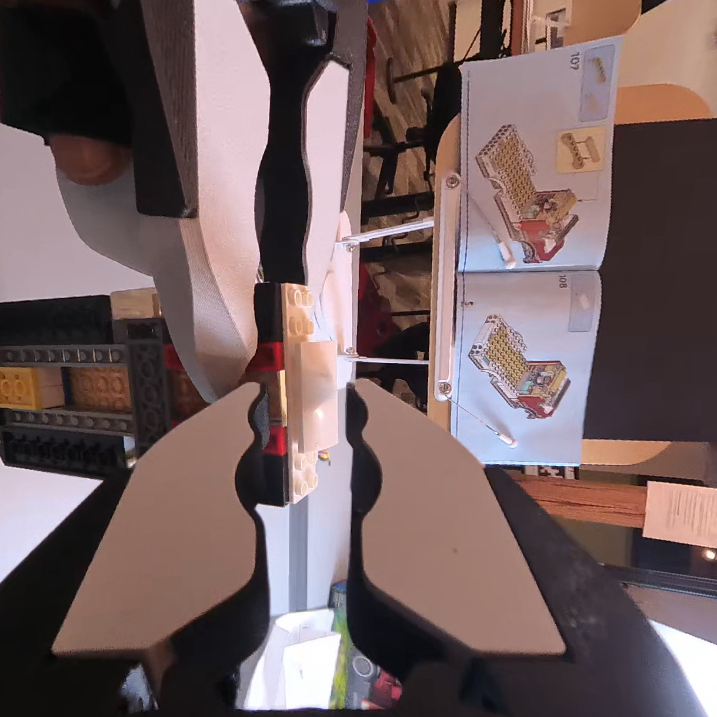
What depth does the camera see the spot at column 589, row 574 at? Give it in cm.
That's 7.3 centimeters.
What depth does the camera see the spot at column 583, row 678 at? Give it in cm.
That's 5.8 centimeters.
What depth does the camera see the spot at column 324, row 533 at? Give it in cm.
That's 59.2 centimeters.
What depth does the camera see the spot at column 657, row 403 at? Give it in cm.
That's 48.2 centimeters.
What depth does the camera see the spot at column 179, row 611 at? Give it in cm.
That's 6.1 centimeters.
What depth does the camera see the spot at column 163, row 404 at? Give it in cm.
That's 14.3 centimeters.
